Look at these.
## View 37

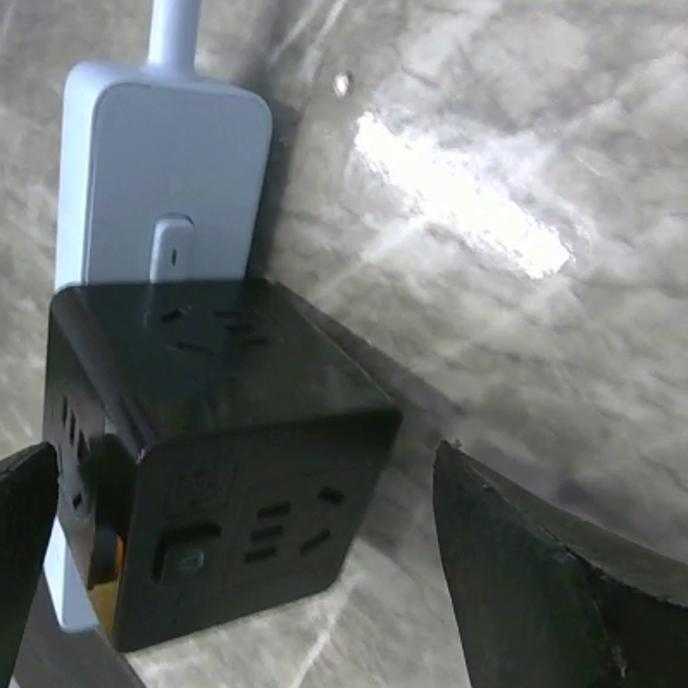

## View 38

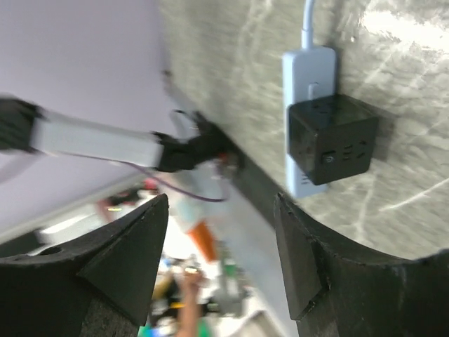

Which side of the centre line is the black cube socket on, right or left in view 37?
left

